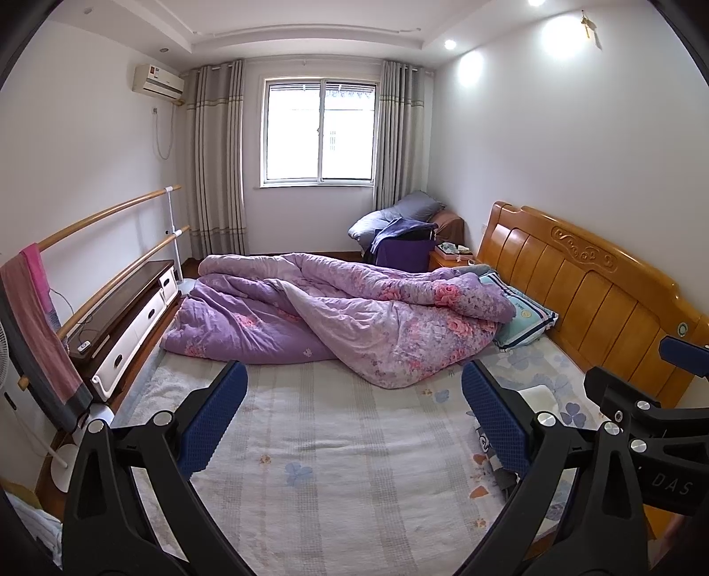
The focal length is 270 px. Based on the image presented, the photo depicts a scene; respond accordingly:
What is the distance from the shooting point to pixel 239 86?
2440 millimetres

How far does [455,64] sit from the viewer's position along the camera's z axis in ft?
6.99

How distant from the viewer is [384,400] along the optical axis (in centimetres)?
95.9

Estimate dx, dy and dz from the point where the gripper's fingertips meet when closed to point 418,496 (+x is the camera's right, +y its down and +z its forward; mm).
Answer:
(185, 580, 469)

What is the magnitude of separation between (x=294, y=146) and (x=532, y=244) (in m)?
2.96

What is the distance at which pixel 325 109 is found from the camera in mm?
2911

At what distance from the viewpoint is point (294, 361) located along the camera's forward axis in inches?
43.38

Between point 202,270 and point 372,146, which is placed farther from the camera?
point 372,146

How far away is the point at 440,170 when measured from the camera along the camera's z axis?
294.5 centimetres

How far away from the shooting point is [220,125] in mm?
2639

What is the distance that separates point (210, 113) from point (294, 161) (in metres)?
1.36

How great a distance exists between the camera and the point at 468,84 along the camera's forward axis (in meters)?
2.01

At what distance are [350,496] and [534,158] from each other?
212.6 cm

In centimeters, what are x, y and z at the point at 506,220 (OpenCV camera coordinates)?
(113.8, -49.3, 176.1)

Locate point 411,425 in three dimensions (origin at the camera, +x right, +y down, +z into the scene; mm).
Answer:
(202, 491, 852)

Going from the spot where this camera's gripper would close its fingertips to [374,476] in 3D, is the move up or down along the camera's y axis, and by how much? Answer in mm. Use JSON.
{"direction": "down", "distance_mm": 538}

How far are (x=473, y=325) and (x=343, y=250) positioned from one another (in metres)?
2.68

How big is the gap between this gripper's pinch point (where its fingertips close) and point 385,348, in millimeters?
1001

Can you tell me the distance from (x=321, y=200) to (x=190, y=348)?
2725 mm

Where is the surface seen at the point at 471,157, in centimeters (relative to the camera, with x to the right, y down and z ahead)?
(114.2, -126.1, 225.7)

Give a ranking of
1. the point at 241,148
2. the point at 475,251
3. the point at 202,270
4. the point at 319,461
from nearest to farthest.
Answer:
the point at 319,461, the point at 202,270, the point at 475,251, the point at 241,148

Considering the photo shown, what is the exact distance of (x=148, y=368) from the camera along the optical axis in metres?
0.92

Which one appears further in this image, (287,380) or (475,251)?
(475,251)

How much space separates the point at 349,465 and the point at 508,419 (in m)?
0.80

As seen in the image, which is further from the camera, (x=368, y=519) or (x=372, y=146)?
(x=372, y=146)

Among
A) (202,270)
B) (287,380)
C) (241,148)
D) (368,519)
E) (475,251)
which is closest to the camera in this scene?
(368,519)

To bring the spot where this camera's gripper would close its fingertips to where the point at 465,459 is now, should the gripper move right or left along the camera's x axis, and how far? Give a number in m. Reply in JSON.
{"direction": "right", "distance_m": 0.366}
